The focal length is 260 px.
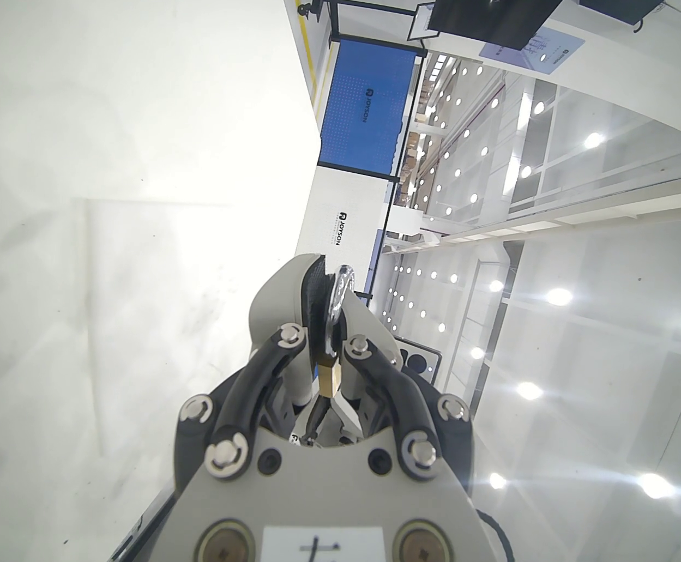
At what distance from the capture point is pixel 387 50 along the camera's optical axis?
291.6 centimetres

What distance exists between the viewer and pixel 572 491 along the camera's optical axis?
4.504m

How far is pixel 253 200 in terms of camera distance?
0.341 metres

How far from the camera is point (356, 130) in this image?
9.989 feet

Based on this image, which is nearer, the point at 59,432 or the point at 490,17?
the point at 59,432

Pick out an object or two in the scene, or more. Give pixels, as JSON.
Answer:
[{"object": "shackle", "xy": [339, 296]}]

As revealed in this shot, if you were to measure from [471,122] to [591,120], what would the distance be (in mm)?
3187

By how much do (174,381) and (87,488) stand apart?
4.18 inches

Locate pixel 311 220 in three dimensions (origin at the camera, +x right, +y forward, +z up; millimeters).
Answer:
(-358, 3225, 749)

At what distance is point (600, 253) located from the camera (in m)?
4.898

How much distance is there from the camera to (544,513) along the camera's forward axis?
15.808ft

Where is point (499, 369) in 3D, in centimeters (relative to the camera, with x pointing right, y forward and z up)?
(392.6, 644.8, -218.7)

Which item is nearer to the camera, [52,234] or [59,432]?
[52,234]

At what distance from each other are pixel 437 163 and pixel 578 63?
5.945 meters

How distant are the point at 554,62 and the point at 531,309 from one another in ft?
16.781

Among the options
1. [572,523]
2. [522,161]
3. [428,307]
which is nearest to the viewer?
[572,523]

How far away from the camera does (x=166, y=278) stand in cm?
20.7

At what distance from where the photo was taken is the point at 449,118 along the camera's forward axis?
7495 mm
